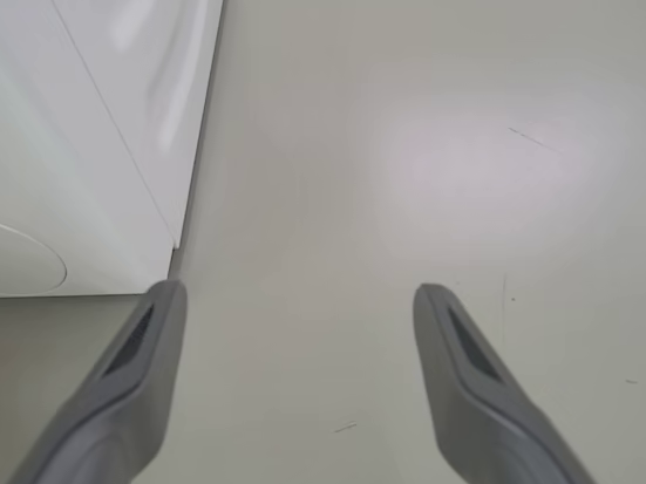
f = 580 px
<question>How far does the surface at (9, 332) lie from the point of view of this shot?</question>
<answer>I'd say 40.5 centimetres.</answer>
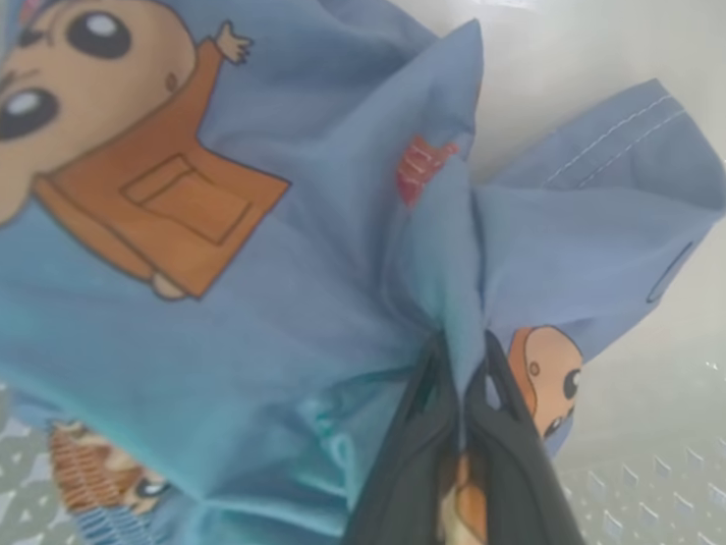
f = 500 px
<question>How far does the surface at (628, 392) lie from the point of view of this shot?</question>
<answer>I'd say 15.4 centimetres.</answer>
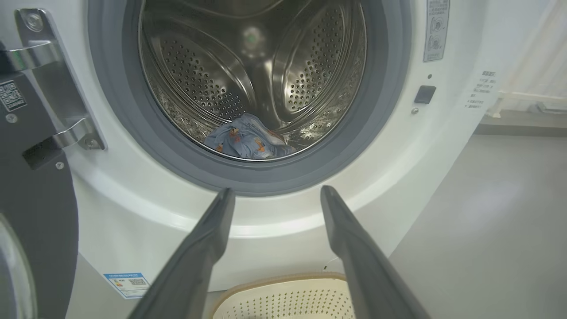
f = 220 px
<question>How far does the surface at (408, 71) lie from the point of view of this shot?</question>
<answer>I'd say 24.5 centimetres.</answer>
